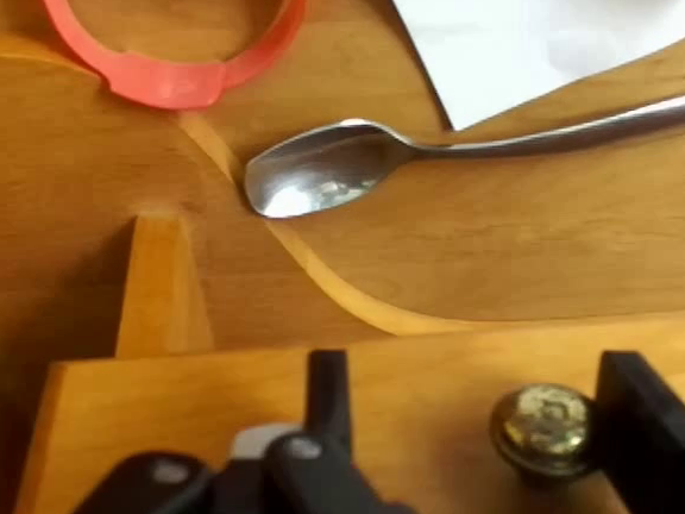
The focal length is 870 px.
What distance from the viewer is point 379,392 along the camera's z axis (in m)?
0.18

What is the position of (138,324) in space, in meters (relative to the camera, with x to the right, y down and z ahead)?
(-0.075, 0.025, 0.315)

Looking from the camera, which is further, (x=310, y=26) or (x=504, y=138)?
(x=504, y=138)

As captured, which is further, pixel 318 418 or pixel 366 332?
pixel 366 332

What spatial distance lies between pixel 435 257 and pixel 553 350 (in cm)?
20.8

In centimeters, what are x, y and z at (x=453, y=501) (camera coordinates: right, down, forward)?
(2.1, 4.6, 16.1)

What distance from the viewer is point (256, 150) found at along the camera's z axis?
0.34 metres

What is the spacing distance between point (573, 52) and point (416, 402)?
19.2 cm

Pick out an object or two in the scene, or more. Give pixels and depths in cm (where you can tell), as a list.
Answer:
- spoon (325, 170): 34.7 cm
- red band (165, 80)
- brass-coloured knob (541, 426): 16.2 cm

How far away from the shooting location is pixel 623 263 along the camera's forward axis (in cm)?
40.7

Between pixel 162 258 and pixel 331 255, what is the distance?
8.3cm

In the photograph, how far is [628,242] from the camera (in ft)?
1.30

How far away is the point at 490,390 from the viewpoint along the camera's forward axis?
7.18 inches

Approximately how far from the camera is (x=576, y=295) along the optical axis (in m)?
0.42

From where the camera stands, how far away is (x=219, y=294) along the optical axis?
38.8cm

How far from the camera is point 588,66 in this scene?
330 millimetres

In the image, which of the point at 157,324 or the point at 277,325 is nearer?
the point at 157,324

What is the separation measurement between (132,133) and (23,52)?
4.7 cm
